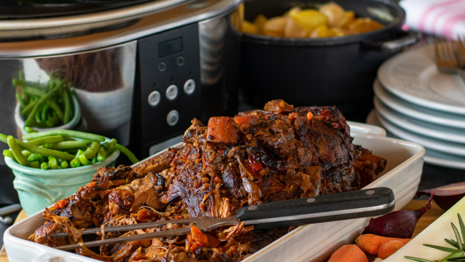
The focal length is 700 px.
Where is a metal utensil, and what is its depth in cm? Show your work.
Position in the image: (268, 215)
Edge pixels: (59, 246), (392, 199)
Apparent span = sqrt((392 - 59)^2 + (246 - 199)^2) = 336 px
Real span: about 26.2 cm
Depth = focal length * real span / apparent span = 700 * 26.2 / 336 = 54.6 cm
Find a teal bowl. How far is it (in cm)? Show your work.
Position in the image: (51, 182)
Edge pixels: (17, 191), (114, 165)
Apparent span = sqrt((114 - 17)^2 + (191 - 165)^2) = 100 px
Real span: about 9.4 cm
Depth = focal length * real span / apparent span = 700 * 9.4 / 100 = 65.8 cm
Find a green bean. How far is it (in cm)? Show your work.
Position in the image: (65, 134)
Edge pixels: (23, 135), (104, 137)
Apparent span = sqrt((104 - 23)^2 + (137 - 135)^2) = 81 px
Real span: about 8.0 cm
Depth = focal length * real span / apparent span = 700 * 8.0 / 81 = 69.1 cm
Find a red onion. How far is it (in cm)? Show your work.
Position in the image: (397, 222)
Edge pixels: (361, 234), (430, 207)
Apparent span = sqrt((430 - 361)^2 + (234 - 207)^2) = 74 px
Real span: about 6.5 cm
Depth = focal length * real span / apparent span = 700 * 6.5 / 74 = 61.5 cm
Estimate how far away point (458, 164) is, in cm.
81.4
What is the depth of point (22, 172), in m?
0.65
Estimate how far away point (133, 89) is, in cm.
73.2
